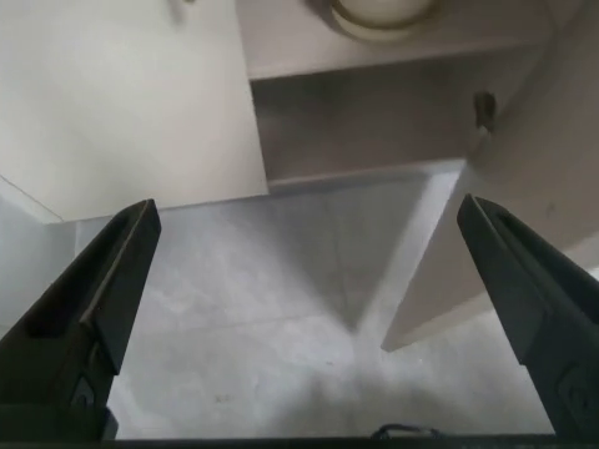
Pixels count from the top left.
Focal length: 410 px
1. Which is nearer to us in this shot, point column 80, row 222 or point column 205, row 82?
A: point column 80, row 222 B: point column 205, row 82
B
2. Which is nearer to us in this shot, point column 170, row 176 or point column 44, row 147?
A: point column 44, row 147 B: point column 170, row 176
A
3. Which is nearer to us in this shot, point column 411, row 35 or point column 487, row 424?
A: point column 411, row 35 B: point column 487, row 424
A
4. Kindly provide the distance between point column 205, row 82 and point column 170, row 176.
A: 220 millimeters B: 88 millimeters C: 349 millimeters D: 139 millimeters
A
